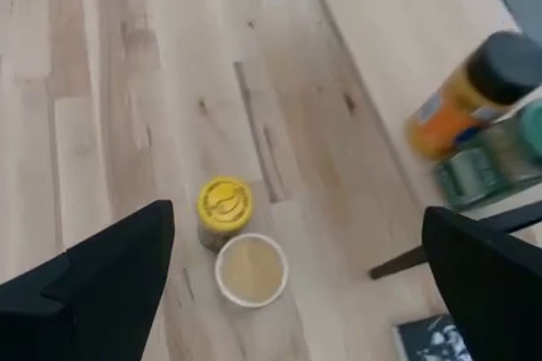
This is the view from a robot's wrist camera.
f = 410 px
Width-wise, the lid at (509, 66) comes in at 48 millimeters.
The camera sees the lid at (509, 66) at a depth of 254 millimeters.
